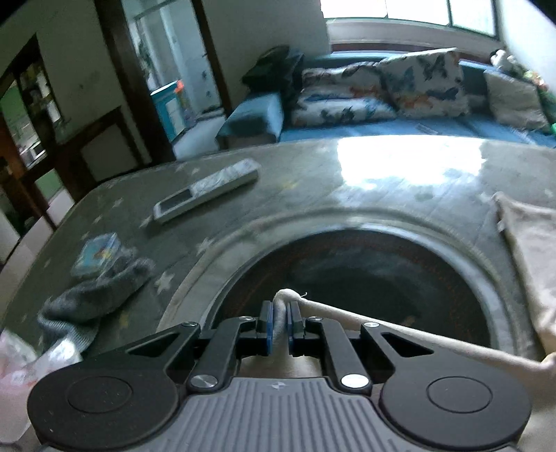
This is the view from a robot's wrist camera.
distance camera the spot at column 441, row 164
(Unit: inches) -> 12.1
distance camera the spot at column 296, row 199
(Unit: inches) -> 12.1
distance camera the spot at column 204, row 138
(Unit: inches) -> 97.6
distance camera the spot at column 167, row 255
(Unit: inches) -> 11.1
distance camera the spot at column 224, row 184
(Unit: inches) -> 13.6
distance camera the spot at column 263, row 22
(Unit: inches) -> 48.0
